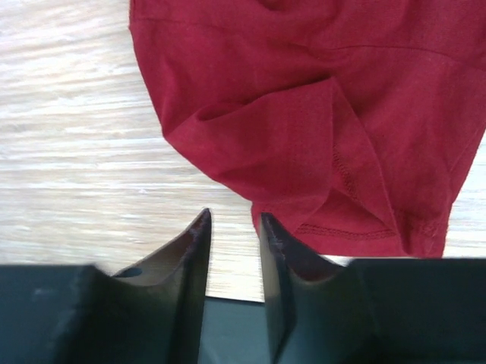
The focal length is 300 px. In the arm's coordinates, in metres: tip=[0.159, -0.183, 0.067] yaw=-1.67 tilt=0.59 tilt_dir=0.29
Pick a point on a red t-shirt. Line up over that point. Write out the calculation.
Red t-shirt: at (336, 111)
Going straight down, the gripper lands at: (255, 189)
Offset right in the picture: about 0.046 m
Offset up in the picture: about 0.050 m
Picture right, in the arm's axes = (cos(yaw), sin(yaw)) = (cos(-1.67), sin(-1.67)) = (-0.099, -0.995)
Picture up, in the arm's axes = (-sin(yaw), cos(yaw)) = (0.995, -0.099)
Move = offset right * picture right + offset up * picture up = 0.046 * (-0.099, -0.995) + 0.050 * (0.995, -0.099) = (0.045, -0.051) m
New position = tip + move = (0.159, -0.183) + (0.045, -0.051) = (0.204, -0.234) m
Distance to move = sqrt(0.045^2 + (-0.051)^2) = 0.068 m
Lined up already (within 0.02 m)? 0.068 >= 0.02, so no
